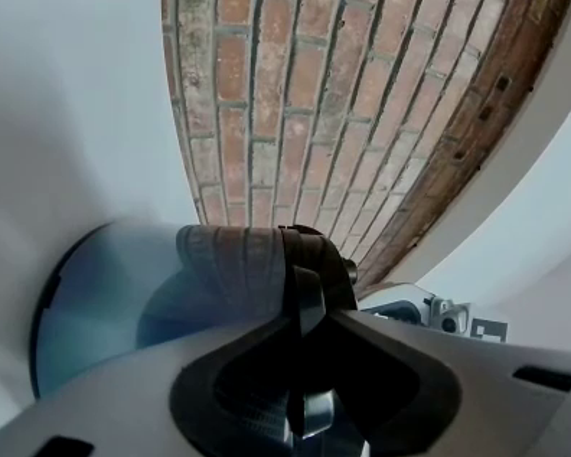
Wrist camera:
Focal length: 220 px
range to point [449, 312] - 19.5 centimetres
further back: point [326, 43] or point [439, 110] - point [439, 110]
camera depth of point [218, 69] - 28.4 centimetres
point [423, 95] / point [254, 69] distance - 30.7 centimetres
